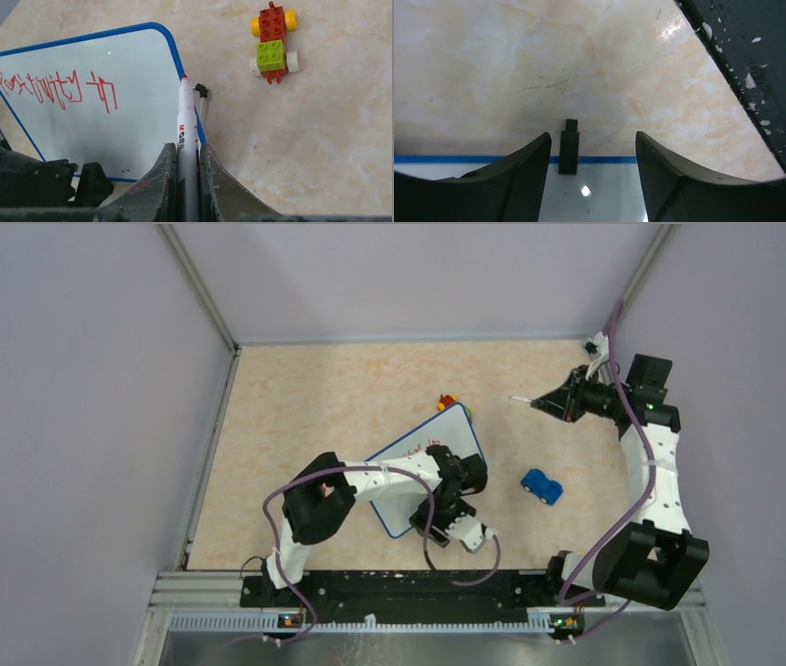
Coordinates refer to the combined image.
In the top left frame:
Query: does the camera sit more than 0.2m from the white marker at (186, 129)
A. No B. Yes
Result: A. No
Query: I want the one farther from the camera, point (149, 41) or point (24, 64).
A. point (149, 41) B. point (24, 64)
Result: B. point (24, 64)
Query: Give me the depth of the small brick car at (273, 43).
A. 1.818m B. 0.176m C. 0.383m D. 0.834m
Result: C. 0.383m
Query: I'd like the distance from the camera to point (109, 168).
A. 1.922m B. 0.912m C. 0.433m
Result: C. 0.433m
Query: Estimate how far from the lens point (107, 102) is.
A. 0.181m B. 0.090m C. 0.364m
Result: C. 0.364m
Query: Check if point (351, 159) is closer to camera than point (271, 19).
A. No B. Yes
Result: B. Yes
